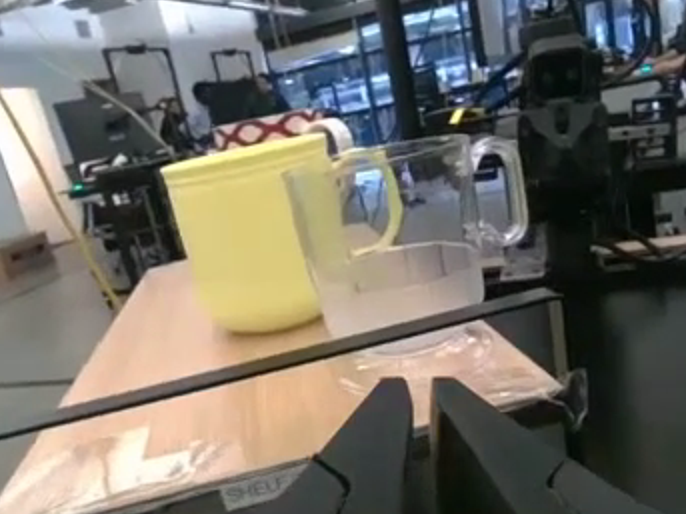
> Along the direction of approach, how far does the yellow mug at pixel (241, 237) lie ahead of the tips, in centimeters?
19.9 centimeters
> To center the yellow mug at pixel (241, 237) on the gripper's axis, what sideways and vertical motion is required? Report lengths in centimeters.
6.7 centimeters left and 2.2 centimeters down
